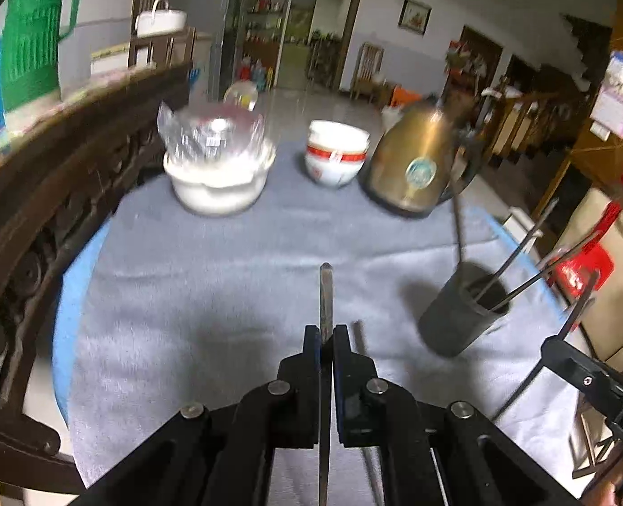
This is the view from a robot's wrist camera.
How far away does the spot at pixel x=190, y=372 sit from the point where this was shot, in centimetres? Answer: 25
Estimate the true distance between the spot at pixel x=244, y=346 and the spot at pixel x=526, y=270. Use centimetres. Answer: 56
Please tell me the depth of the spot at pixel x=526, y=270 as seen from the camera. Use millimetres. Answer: 454
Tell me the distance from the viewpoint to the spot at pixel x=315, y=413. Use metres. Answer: 0.07
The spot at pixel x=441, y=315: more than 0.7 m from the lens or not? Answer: no
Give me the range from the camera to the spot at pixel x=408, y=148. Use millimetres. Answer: 434
